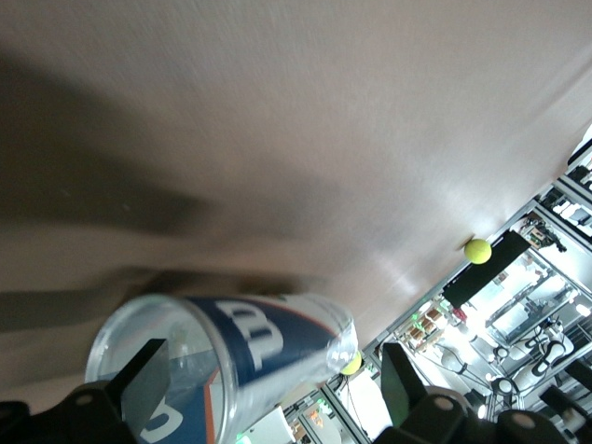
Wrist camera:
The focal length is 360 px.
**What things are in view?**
A clear plastic can with a blue label, two yellow-green tennis balls, dark gripper fingers, a pale tabletop, and metal frames and robot arms in the background.

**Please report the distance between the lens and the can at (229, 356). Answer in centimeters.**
14.5

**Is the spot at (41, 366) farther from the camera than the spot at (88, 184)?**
Yes

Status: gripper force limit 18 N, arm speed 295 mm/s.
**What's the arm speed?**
The arm speed is 295 mm/s.

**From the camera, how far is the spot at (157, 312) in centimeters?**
16.1

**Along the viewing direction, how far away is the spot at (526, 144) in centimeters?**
48.0

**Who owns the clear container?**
Can't tell from the photo.

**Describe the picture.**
A tilted wrist-camera view shows a clear can with a blue label lying between dark gripper fingers on a pale table, with tennis balls nearby and a robot lab beyond.

